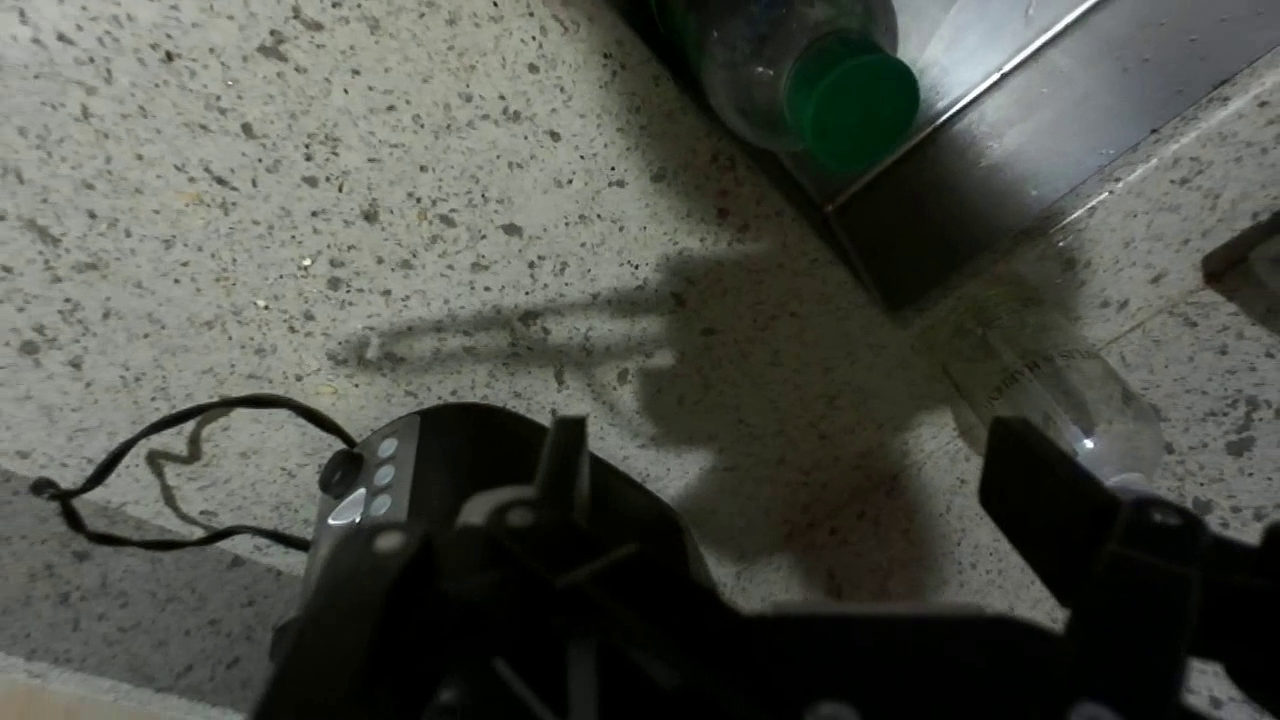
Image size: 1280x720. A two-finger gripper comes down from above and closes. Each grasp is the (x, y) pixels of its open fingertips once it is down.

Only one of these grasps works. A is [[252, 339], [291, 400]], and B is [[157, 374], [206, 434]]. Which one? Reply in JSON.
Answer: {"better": "B", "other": "misses"}

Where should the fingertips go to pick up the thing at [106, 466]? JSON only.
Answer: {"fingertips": [[113, 400], [176, 455]]}

